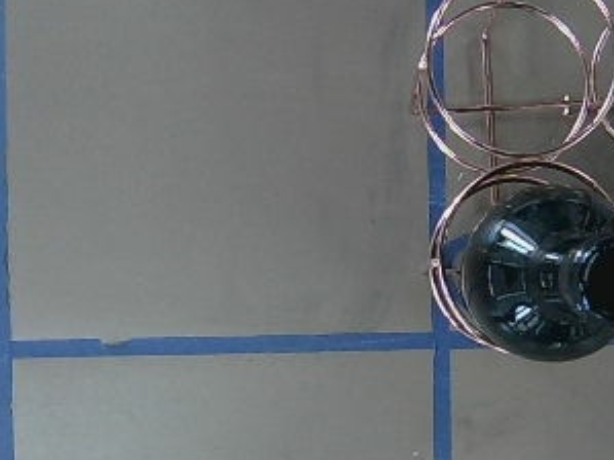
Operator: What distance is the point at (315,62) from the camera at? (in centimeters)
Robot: 54.2 cm
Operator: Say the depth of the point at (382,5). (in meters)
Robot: 0.541 m
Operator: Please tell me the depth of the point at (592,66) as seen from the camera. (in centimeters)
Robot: 49.5 cm
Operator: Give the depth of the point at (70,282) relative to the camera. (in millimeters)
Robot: 545 mm
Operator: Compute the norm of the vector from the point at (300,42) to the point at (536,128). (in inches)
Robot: 5.5 in
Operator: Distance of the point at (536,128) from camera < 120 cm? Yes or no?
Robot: yes
